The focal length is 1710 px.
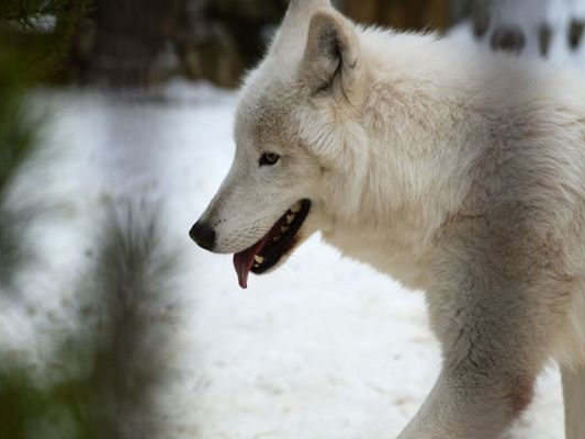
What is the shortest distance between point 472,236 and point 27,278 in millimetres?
1341

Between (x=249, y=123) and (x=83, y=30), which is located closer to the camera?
(x=249, y=123)

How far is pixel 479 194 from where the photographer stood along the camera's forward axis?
522 centimetres

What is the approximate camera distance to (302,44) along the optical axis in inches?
234

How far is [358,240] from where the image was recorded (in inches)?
232

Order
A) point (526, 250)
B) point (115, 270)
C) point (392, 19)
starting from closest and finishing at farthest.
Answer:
point (115, 270), point (526, 250), point (392, 19)

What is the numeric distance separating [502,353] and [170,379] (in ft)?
9.12

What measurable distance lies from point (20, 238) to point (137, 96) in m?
1.22

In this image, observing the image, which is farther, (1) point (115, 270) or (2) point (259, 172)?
(2) point (259, 172)

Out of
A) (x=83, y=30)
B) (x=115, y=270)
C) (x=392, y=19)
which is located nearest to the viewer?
(x=115, y=270)

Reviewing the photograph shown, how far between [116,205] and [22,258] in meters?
1.54

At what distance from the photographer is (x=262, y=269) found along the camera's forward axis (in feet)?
19.4

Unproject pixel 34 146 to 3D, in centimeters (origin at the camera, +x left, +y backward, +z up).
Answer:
(48, -322, 14)

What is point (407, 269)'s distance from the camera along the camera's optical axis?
18.6ft

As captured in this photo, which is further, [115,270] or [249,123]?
[249,123]

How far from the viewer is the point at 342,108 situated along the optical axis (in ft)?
18.3

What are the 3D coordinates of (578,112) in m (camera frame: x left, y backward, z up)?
(-0.88, -5.28, 0.33)

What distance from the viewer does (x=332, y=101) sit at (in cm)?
557

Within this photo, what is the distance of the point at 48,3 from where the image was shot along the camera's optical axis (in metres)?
4.94

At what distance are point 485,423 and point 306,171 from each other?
1.11m

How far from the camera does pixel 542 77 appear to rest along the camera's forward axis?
18.1ft

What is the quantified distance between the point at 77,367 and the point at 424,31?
145 inches

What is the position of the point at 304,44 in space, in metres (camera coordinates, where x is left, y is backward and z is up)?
(-0.04, -5.92, 0.60)
